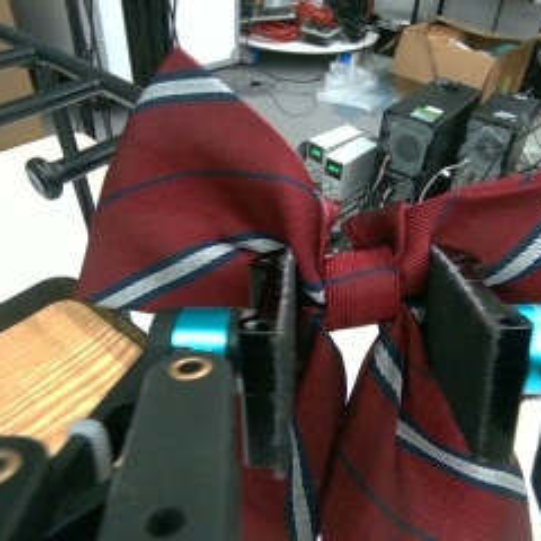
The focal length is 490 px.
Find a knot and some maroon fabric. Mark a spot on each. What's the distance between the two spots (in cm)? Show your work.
Knot: pixel (361, 282), depth ≈ 9.6 cm
Maroon fabric: pixel (210, 199), depth ≈ 10.1 cm
Difference in the image plane ≈ 3.5 cm
Depth difference = 10.1 - 9.6 = 0.5 cm
Distance = √(difference in the image plane² + depth difference²) = √(3.5² + 0.5²) = 3.5 cm
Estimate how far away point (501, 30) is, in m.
2.695
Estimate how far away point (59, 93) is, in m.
0.179
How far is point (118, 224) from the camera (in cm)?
10.3
